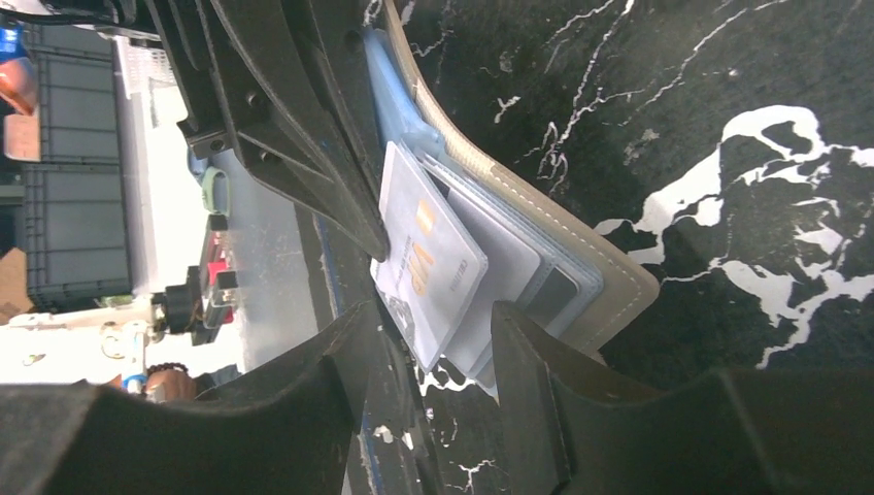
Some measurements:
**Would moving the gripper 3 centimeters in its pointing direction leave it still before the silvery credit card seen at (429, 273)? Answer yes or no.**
no

